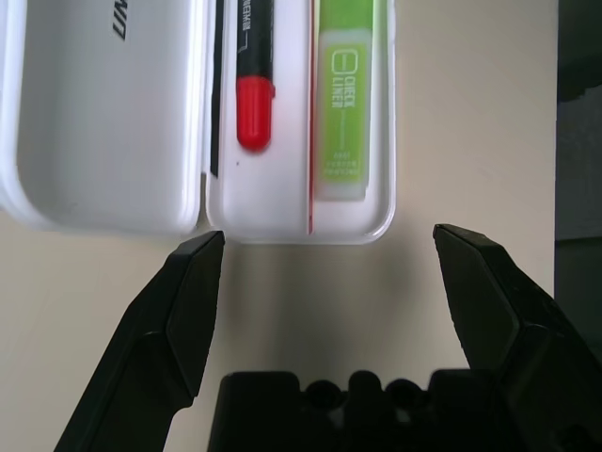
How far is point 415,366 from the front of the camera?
0.525 ft

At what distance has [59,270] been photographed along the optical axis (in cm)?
18.8

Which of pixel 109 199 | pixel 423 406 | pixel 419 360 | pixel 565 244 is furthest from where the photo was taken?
pixel 565 244

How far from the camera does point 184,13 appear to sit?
0.170 meters

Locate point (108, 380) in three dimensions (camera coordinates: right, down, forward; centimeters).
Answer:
(-3.6, 2.8, 6.8)

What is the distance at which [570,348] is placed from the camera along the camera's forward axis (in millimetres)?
68

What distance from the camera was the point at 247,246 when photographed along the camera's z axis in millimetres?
175

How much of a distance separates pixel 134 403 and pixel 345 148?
0.127m

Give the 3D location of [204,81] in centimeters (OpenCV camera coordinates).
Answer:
(-4.7, -7.0, 17.6)

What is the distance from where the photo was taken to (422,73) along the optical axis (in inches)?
6.81

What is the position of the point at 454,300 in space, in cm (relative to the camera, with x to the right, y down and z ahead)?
(4.4, 2.1, 10.8)

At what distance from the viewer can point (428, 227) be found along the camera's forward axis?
0.165 meters

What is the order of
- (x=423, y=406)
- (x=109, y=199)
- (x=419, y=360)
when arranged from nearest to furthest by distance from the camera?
(x=423, y=406) < (x=109, y=199) < (x=419, y=360)

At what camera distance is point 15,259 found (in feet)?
0.628

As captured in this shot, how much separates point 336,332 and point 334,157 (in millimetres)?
78

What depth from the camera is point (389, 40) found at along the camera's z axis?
0.174 meters

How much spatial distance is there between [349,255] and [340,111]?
0.064m

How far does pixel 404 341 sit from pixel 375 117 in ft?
0.334

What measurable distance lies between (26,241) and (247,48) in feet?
0.495

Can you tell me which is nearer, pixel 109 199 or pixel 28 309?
pixel 109 199

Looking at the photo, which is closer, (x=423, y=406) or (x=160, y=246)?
(x=423, y=406)

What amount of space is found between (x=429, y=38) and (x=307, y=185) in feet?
0.298

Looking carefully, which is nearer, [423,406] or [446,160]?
[423,406]
